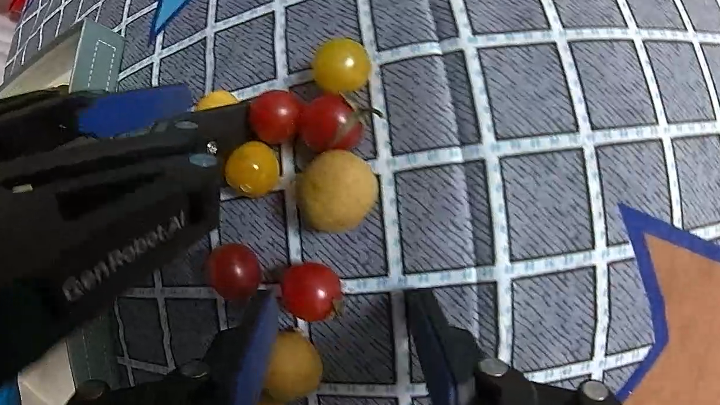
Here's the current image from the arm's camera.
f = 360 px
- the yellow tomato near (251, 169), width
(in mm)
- Approximately 21 mm.
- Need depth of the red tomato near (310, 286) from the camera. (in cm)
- It's about 12.1 cm away.
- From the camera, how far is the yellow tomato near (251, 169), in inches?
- It's about 5.1 in away.
